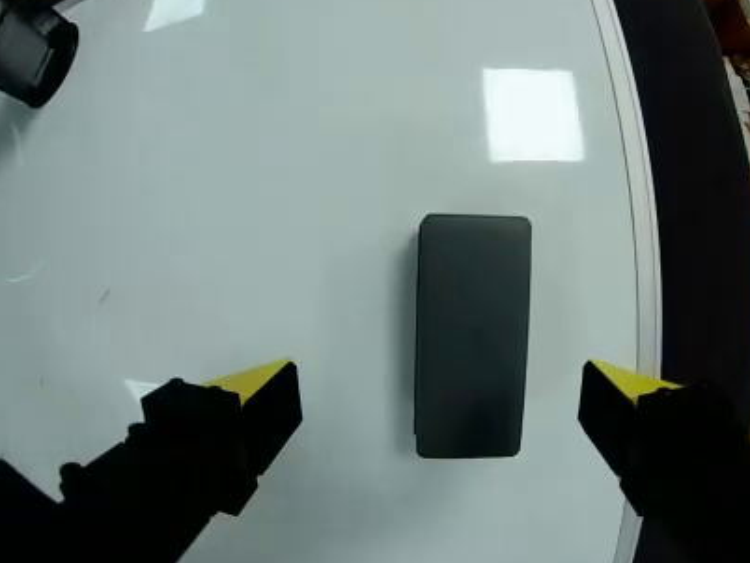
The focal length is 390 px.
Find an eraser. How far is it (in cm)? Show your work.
Position in the image: (476, 334)
Endpoints: (417, 335), (527, 338)
Apparent size = sqrt((527 - 417)^2 + (338 - 335)^2) = 110 px
Physical size ≈ 4.6 cm
Distance = focal length * physical size / apparent size = 390 * 4.6 / 110 = 16.3 cm
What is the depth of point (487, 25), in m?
0.212
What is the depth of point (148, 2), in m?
0.207
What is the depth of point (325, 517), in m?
0.182
